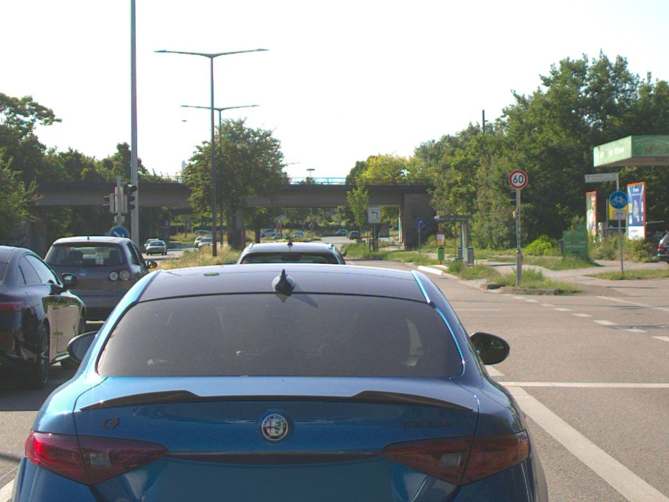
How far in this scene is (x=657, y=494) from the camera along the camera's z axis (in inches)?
428

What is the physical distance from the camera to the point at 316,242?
71.6 ft

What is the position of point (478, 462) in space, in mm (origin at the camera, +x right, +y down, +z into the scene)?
(433, 634, 5388)

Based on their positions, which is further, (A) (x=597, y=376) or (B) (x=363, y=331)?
(A) (x=597, y=376)

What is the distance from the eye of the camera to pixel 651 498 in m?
10.7

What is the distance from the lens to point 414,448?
532 centimetres

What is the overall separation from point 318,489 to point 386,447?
0.24 meters

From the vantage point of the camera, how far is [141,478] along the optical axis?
5378 mm

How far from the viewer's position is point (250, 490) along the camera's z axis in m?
5.31

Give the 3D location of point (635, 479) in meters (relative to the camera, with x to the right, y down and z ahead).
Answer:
(1.95, 1.47, 11.54)

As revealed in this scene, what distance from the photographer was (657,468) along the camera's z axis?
12113 mm

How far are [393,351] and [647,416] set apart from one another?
33.8 feet

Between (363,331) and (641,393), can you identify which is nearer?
(363,331)

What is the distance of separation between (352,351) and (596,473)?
252 inches

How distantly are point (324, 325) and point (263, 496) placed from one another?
83 cm

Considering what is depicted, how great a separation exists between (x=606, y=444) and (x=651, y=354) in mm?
10312

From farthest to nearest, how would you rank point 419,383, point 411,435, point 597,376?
point 597,376 → point 419,383 → point 411,435

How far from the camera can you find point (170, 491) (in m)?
5.32

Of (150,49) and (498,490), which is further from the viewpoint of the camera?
(150,49)

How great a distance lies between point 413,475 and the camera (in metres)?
5.33

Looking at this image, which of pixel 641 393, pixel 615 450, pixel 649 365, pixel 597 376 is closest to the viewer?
pixel 615 450

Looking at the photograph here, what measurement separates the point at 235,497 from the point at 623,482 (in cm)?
652

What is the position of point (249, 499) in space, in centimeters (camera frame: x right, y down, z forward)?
(-25, 72, 522)
